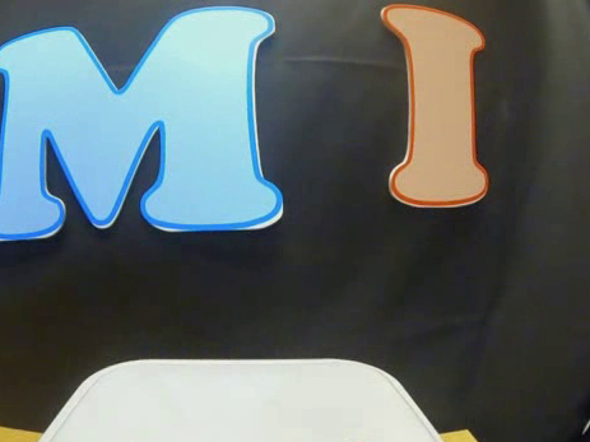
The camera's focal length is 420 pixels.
how far away is the surface at (538, 181) from the camera in this shot
Answer:
Around 0.512 m.
Does the surface at (533, 348) or the surface at (236, 50) sit farther from the camera?
Answer:
The surface at (533, 348) is the more distant one.
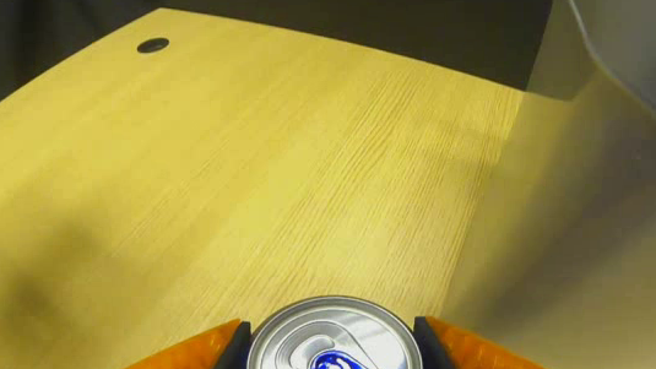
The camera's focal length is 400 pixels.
how far away is the surface at (495, 69) from the camera in this shot
Answer:
Around 0.481 m.
Does the surface at (362, 146) or the surface at (131, 265) sit farther from the camera?
Answer:
The surface at (362, 146) is the more distant one.
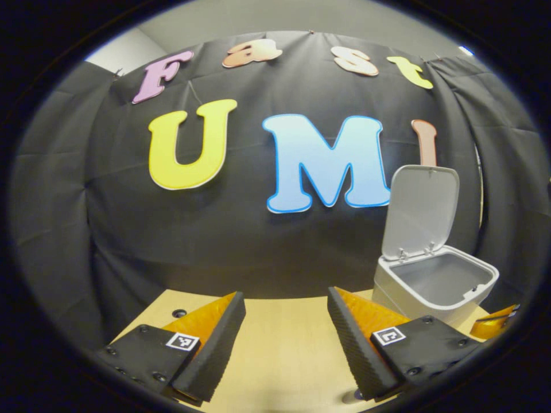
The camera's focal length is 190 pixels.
how far away is the surface at (202, 199) from the camera in this shot
Answer:
Around 0.533 m.
Does the surface at (371, 308) or the surface at (322, 205) sit farther from the camera?
Answer:
The surface at (322, 205) is the more distant one.
